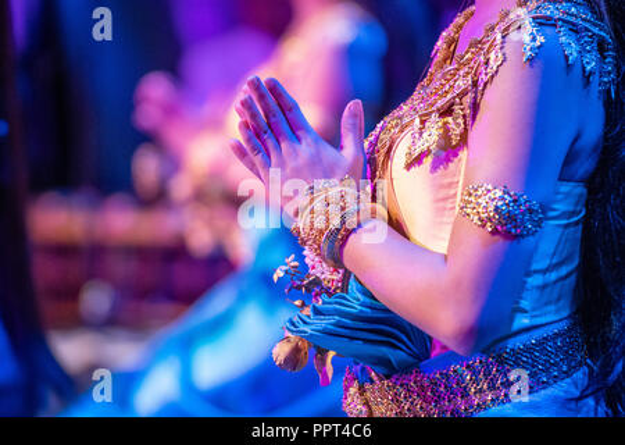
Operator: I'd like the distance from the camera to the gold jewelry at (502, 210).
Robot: About 71.9 centimetres
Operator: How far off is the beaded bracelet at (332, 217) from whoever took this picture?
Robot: About 78.8 centimetres
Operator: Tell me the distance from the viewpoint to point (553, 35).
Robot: About 73.7 centimetres
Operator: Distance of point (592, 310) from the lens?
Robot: About 87.1 centimetres
